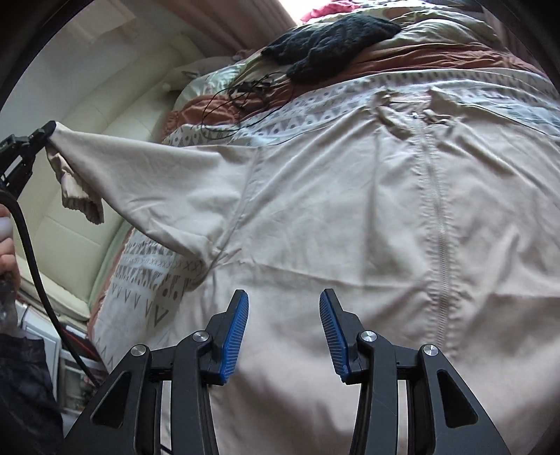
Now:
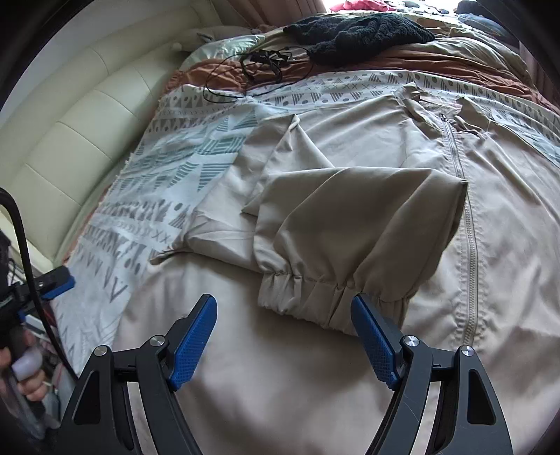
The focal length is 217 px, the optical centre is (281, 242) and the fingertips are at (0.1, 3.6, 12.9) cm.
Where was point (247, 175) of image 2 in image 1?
[255, 204]
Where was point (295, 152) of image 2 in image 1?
[290, 178]
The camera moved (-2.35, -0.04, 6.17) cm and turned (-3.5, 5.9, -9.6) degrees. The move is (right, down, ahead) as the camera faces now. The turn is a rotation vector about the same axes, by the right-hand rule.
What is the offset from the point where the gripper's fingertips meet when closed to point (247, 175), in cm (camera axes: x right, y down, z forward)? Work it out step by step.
Match in image 1: (255, 204)
Lens distortion: too large to triangulate
Depth by eye: about 29.4 cm
Right of the camera: about -4.8 cm
Down from the camera: about -9.4 cm
Offset = (right, down, depth) - fingertips = (-4.8, -9.4, 29.4) - (0.1, 3.6, 12.9) = (-4.9, -13.0, 16.5) cm
Between the fingers? no
